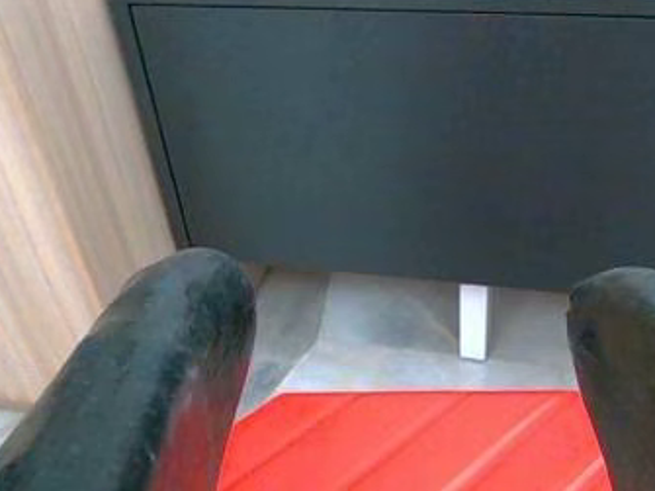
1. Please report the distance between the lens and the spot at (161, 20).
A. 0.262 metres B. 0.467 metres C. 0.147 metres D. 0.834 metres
D.
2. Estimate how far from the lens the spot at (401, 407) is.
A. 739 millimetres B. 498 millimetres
B.
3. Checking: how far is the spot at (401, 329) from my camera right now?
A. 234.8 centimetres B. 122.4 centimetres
B.
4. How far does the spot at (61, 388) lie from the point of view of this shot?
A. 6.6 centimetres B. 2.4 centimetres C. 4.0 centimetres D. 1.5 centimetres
A.
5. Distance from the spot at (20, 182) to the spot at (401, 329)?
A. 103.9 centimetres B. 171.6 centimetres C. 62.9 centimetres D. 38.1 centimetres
C.
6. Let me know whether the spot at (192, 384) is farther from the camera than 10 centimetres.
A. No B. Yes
A.
